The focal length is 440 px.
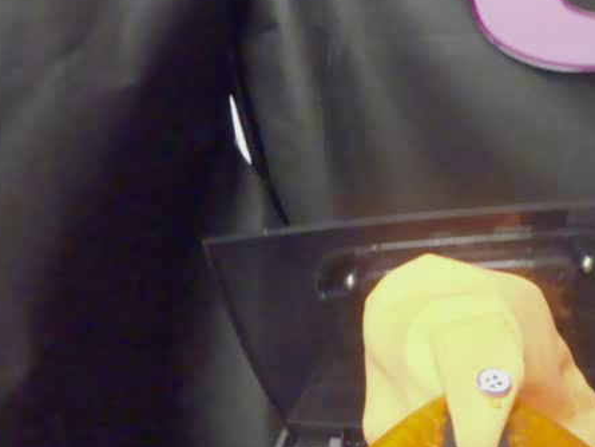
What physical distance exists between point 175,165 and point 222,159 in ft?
0.318

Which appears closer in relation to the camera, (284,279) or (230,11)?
(284,279)

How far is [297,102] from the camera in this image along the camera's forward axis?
444 mm

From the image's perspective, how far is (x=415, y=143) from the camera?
501 millimetres

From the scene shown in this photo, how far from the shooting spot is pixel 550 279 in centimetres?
22.4

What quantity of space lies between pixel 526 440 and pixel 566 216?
0.551ft

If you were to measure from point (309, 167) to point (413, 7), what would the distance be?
0.242 m

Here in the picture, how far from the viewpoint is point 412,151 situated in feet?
1.659

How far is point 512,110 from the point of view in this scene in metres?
0.436

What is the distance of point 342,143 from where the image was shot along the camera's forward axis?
0.485m

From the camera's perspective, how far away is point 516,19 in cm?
39.0

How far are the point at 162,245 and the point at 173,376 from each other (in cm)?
12.6

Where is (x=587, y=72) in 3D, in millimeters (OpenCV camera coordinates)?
(300, -198, 375)

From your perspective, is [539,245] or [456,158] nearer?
[539,245]

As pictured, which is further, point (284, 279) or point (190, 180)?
point (190, 180)

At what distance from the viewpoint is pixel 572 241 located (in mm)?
213

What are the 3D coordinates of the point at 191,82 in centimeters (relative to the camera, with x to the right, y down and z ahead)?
(-10.9, -14.3, 38.4)

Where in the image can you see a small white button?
(492, 379)
